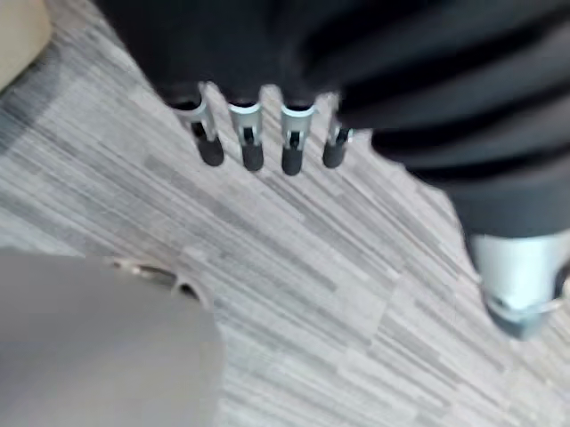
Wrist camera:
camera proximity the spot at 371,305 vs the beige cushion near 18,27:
the beige cushion near 18,27
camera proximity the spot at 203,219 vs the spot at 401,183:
the spot at 203,219
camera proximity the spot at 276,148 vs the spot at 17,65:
the spot at 17,65
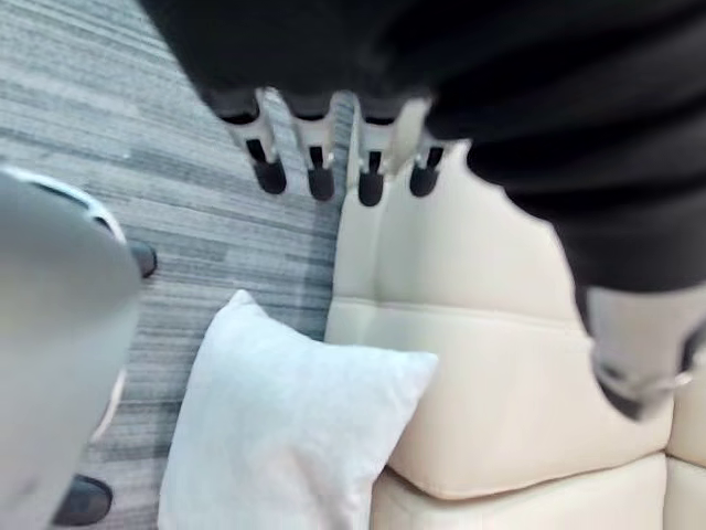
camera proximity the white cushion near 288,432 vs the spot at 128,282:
the spot at 128,282
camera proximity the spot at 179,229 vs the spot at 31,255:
the spot at 31,255
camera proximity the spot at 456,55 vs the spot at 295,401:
the spot at 456,55
